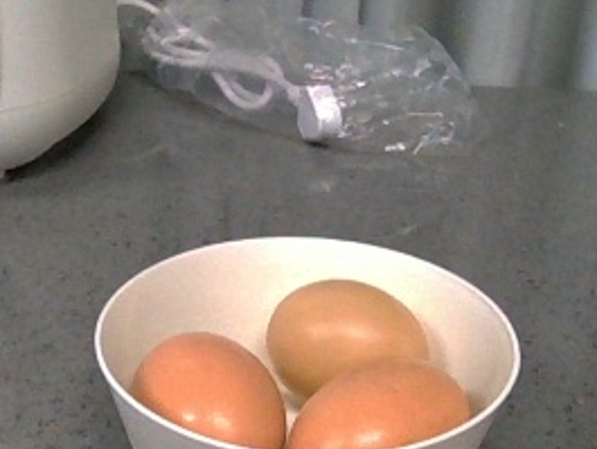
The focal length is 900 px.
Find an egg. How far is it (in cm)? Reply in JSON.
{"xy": [199, 380], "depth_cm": 24.1}
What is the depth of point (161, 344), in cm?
26.2
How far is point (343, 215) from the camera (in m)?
0.442
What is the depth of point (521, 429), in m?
0.291
